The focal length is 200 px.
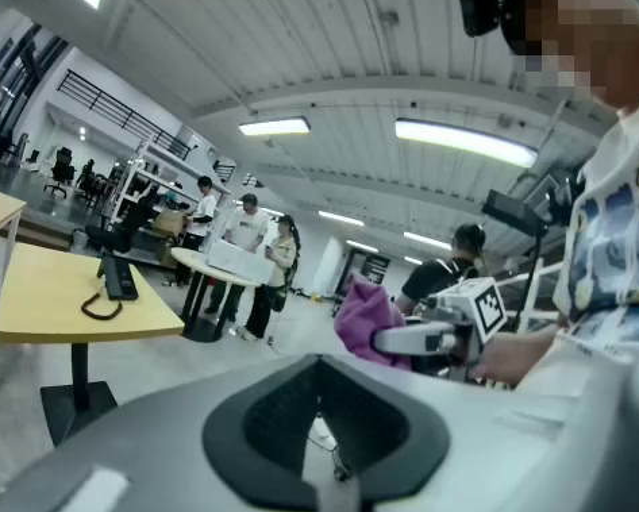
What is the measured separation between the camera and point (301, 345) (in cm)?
266.6

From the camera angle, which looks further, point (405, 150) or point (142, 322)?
point (405, 150)

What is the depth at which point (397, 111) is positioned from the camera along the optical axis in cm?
170.7

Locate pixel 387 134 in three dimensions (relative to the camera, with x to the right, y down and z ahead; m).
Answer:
(0.780, -1.398, 2.094)

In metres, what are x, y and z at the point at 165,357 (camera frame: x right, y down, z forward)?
(-1.211, 0.801, 1.269)

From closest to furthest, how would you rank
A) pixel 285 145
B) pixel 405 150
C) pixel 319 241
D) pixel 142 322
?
pixel 142 322 < pixel 405 150 < pixel 285 145 < pixel 319 241

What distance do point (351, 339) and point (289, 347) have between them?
8.228 feet

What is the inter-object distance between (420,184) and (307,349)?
2.845m

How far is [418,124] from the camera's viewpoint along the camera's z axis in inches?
54.74

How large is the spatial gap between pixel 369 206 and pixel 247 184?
3.556m

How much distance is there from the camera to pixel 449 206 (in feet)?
8.864

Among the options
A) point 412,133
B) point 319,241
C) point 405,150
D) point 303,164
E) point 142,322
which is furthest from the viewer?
point 319,241

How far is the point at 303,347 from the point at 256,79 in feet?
11.124

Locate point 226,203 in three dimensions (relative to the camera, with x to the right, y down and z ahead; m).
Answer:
(-1.893, -1.084, 3.861)

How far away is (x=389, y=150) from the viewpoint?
2346mm

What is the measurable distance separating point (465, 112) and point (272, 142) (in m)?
2.354

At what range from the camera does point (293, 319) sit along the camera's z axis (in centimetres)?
357.6

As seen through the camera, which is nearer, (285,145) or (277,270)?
(277,270)

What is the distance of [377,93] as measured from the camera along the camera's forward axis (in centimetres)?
144.5

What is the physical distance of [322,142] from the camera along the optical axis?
8.968ft

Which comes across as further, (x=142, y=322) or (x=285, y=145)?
(x=285, y=145)

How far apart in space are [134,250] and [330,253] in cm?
418.1

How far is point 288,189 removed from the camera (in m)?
5.086
